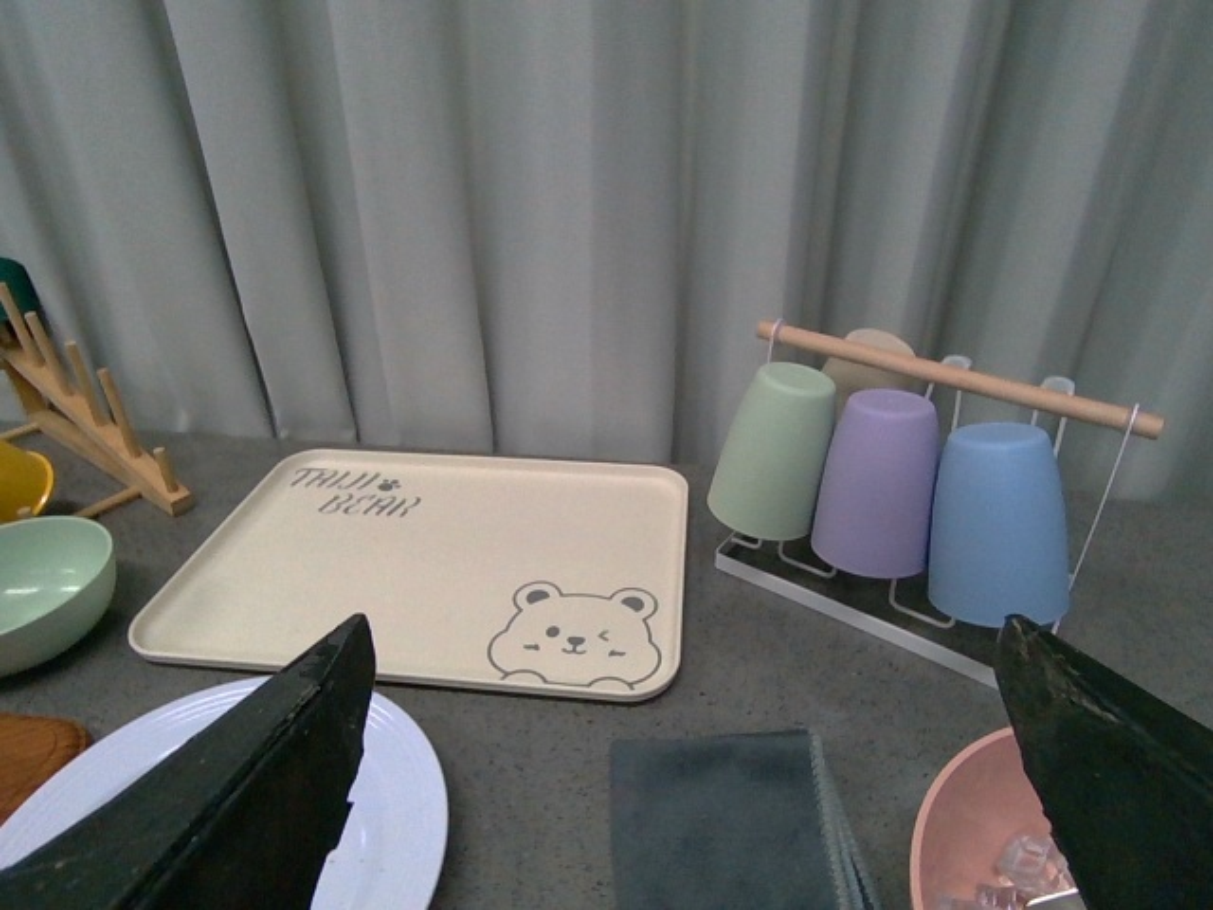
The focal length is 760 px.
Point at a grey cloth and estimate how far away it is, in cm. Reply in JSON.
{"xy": [730, 825], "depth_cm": 38.1}
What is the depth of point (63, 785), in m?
0.385
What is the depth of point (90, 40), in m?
0.574
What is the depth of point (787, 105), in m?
0.562
